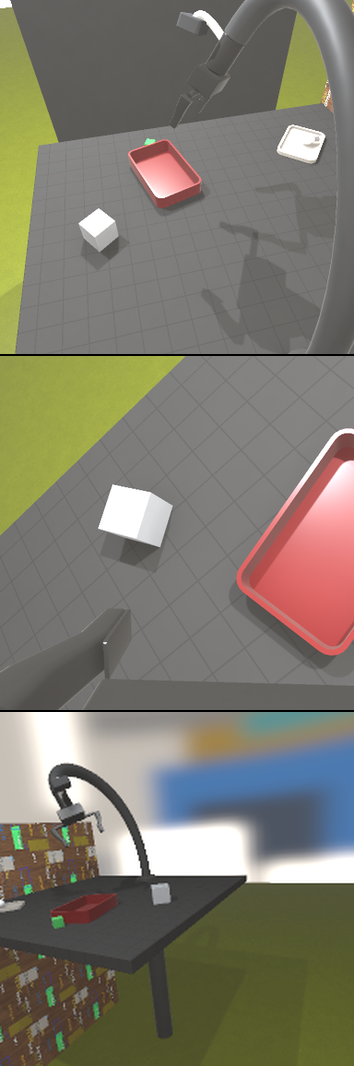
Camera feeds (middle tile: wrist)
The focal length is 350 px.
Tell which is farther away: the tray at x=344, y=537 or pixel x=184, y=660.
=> Pixel x=184, y=660.
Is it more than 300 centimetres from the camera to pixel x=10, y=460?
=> No.
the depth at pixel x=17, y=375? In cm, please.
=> About 206.3 centimetres.
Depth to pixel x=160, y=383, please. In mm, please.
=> About 482 millimetres.
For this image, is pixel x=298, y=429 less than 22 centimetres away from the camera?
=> No.
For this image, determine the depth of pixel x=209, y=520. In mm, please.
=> About 405 millimetres.
